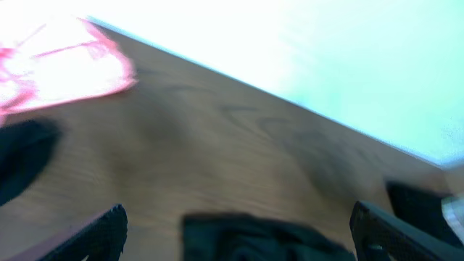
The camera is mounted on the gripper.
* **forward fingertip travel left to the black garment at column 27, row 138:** 15.5 centimetres
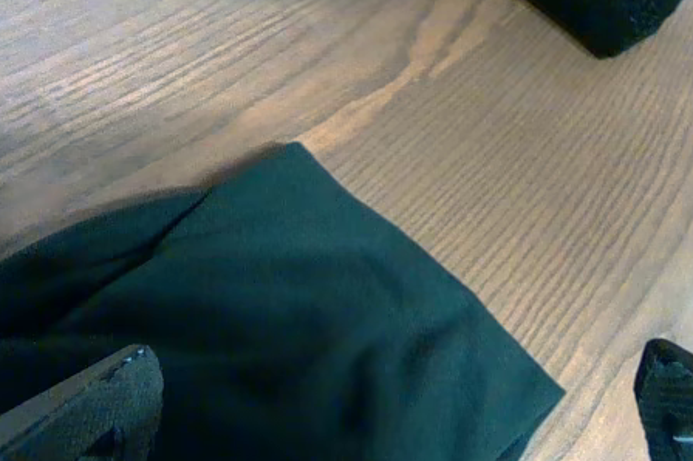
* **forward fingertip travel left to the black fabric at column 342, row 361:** 7.7 centimetres
